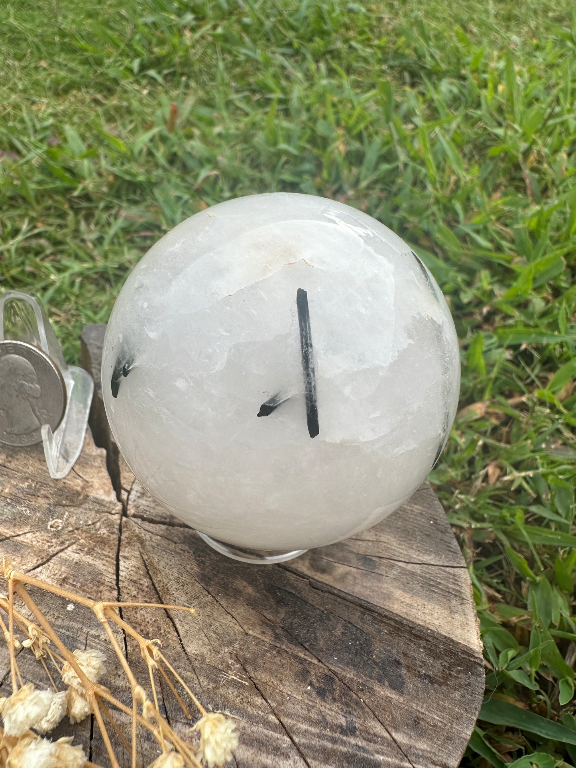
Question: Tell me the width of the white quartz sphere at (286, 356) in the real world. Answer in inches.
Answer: 2.5 inches

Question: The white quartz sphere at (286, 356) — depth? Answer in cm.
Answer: 16.6 centimeters

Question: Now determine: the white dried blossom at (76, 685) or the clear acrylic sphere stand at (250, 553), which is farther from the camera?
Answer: The clear acrylic sphere stand

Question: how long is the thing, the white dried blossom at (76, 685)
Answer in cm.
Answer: 1.3 centimeters

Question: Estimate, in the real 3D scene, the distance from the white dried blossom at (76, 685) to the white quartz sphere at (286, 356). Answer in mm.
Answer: 70 millimeters

